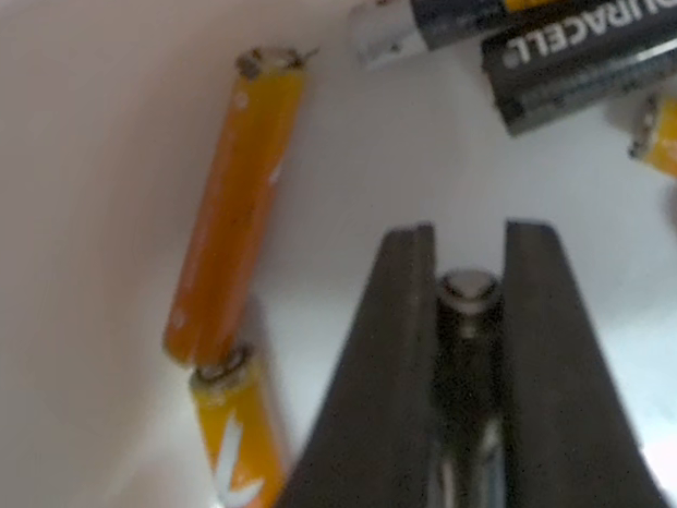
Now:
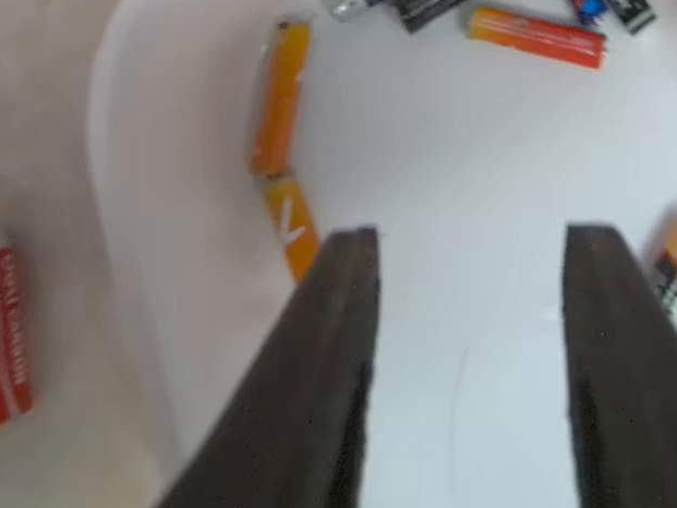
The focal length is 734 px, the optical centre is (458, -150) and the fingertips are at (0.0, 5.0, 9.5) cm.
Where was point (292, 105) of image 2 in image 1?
[257, 228]
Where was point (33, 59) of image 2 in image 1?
out of view
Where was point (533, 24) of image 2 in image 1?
out of view
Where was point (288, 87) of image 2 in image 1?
[249, 197]
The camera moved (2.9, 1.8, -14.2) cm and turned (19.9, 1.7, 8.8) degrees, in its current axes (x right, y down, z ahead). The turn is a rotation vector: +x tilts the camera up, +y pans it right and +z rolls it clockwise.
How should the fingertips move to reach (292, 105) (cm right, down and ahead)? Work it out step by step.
Match in image 1: (257, 228)
Lens distortion: small
Without the rotation = (257, 228) rotated by (-19.9, -1.7, -8.8) degrees = (269, 689)
Shift in y = 689 - 105 = 584 px
Pixels from centre = 689 - (-150) = 839 px
Depth = (focal length × move down - pixels from centre × move ahead) / shift = (734 × 1.8 - 839 × (-14.2)) / 584 = (1321.2 - (-11913.8)) / 584 = 13235 / 584 = 22.7 cm
Right of the camera ≈ -5.1 cm
Down from the camera ≈ 7.4 cm
From the fingertips = (right, down, depth) - fingertips = (-5.1, 7.4, 22.7) - (0.0, 5.0, 9.5) = (-5.1, 2.4, 13.2) cm
Would the fingertips close on that exact spot? no
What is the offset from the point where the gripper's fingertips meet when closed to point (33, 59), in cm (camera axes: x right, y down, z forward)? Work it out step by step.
Match in image 1: out of view, so can't triangulate
Depth ≈ 24.7 cm
Right of the camera ≈ -14.3 cm
Down from the camera ≈ 6.6 cm
From the fingertips = (right, down, depth) - fingertips = (-14.3, 6.6, 24.7) - (0.0, 5.0, 9.5) = (-14.3, 1.6, 15.2) cm
Would the fingertips close on that exact spot? no
